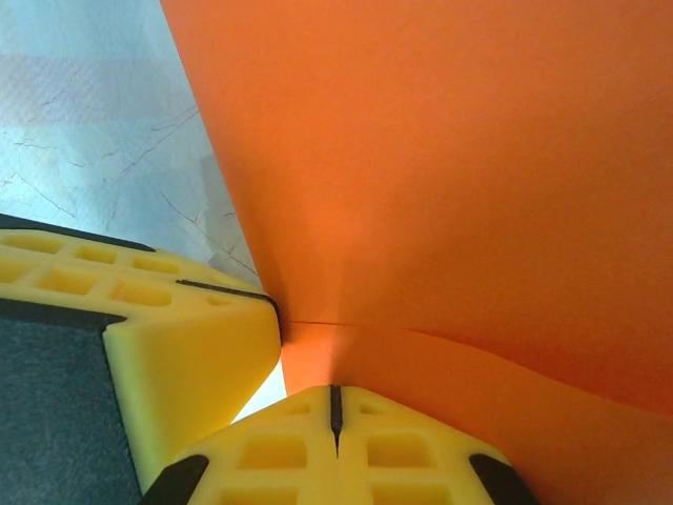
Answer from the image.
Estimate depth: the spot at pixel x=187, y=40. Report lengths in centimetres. About 8.9cm.
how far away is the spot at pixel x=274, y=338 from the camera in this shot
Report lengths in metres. 0.093m.
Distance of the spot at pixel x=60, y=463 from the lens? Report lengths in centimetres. Around 6.4cm.
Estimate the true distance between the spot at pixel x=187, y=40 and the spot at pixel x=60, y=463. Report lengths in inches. approx 3.3in
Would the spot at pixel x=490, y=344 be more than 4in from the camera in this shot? no
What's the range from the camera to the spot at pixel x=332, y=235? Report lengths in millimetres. Roughly 78mm.
